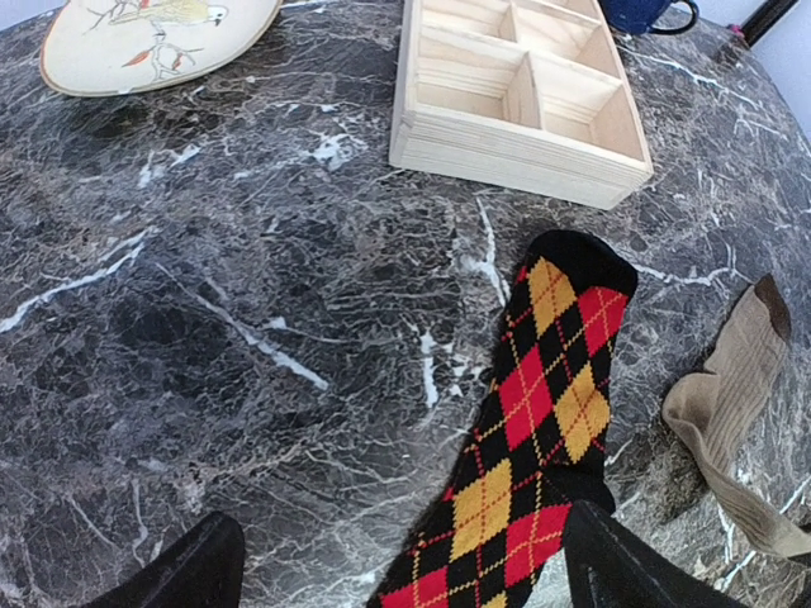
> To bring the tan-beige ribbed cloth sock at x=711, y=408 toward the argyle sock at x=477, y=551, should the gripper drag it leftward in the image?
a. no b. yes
b. yes
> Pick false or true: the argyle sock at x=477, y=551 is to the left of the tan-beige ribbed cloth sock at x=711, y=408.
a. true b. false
a. true
